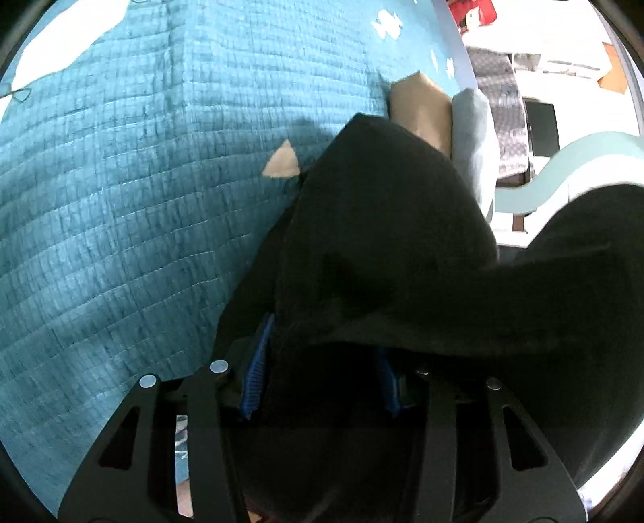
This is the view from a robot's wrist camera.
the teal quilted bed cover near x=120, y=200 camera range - 10 cm.
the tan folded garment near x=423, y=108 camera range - 25 cm.
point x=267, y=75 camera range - 16 cm.
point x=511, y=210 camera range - 72 cm.
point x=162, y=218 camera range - 12 cm.
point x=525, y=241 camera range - 137 cm.
